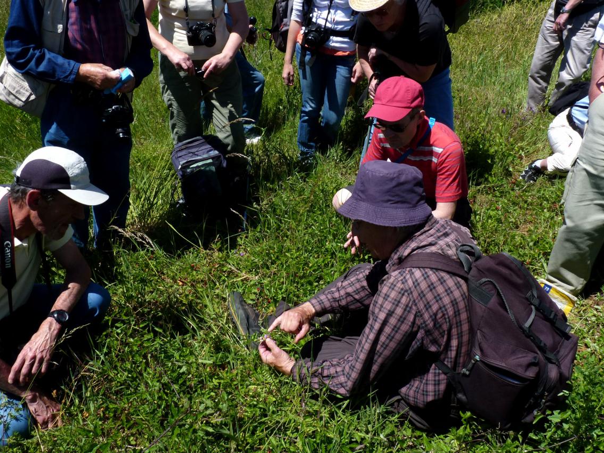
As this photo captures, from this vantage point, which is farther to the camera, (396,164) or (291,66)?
(291,66)

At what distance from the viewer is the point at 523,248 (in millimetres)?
3733

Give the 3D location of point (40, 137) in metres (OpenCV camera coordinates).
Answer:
(-2.45, -0.83, 4.96)

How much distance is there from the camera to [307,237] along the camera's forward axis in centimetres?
366

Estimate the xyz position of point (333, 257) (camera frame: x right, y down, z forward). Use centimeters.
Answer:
(21, 21, 356)

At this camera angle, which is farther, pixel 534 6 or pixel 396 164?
pixel 534 6

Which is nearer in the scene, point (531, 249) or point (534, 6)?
point (531, 249)

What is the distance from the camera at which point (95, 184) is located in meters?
3.47

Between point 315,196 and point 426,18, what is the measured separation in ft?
4.80

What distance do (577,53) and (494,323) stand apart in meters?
4.04

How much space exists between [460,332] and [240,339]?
1263 mm

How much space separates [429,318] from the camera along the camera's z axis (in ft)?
6.99

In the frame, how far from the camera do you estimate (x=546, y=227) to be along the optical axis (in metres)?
3.89

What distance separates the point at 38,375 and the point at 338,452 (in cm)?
148

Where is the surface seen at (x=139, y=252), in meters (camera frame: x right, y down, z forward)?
(-1.08, 0.17, 3.51)

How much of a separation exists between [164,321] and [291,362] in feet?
2.83

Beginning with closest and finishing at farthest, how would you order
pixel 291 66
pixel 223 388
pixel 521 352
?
pixel 521 352 → pixel 223 388 → pixel 291 66

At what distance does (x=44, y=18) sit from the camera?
2.90 meters

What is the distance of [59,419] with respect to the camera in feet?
8.28

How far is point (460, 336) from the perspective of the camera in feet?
7.13

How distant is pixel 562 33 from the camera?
5.22 metres

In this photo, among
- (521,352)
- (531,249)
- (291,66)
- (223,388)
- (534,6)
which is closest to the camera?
(521,352)

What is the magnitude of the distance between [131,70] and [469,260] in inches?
92.6
